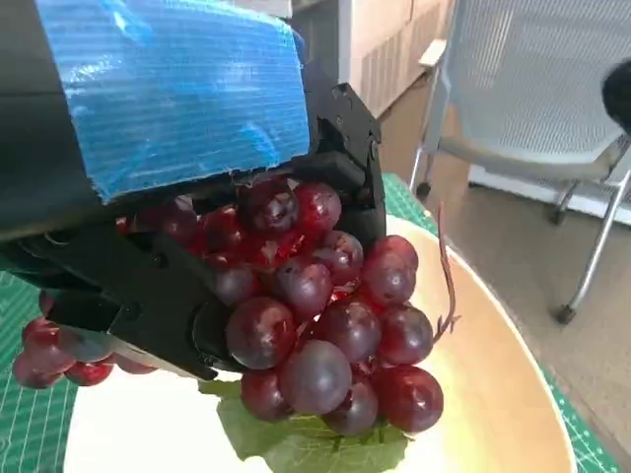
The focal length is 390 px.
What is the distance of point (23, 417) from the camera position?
9.75 inches

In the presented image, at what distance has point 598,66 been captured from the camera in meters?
0.719

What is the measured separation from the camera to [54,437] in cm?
23.7

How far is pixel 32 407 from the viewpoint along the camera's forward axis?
0.252 m

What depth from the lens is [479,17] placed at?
0.748m

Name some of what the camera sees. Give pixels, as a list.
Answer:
- green leaf (306,444)
- grapes (324,325)

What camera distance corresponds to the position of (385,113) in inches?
75.27
